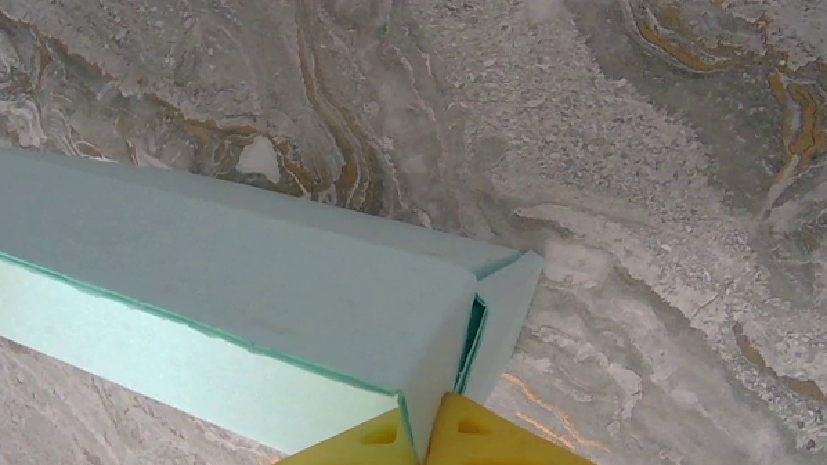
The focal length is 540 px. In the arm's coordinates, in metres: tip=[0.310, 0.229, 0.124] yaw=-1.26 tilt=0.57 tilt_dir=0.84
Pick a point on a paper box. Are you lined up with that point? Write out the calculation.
Paper box: pixel (280, 317)
Going straight down, the gripper lands at: (512, 338)
Gap right in the picture ≈ -0.023 m
Gap up in the picture ≈ 0.021 m
Picture right, in the arm's axes = (cos(yaw), sin(yaw)) = (cos(-1.26), sin(-1.26)) = (0.306, -0.952)
Picture up, in the arm's axes = (-sin(yaw), cos(yaw)) = (0.952, 0.306)
Move = gap right × picture right + gap up × picture up = -0.023 × (0.306, -0.952) + 0.021 × (0.952, 0.306) = (0.013, 0.028) m
Goal = tip + move = (0.310, 0.229) + (0.013, 0.028) = (0.323, 0.257) m
Length of the move = √(0.013² + 0.028²) = 0.031 m
Lined up (within 0.02 m)? 0.031 ≥ 0.02, so no
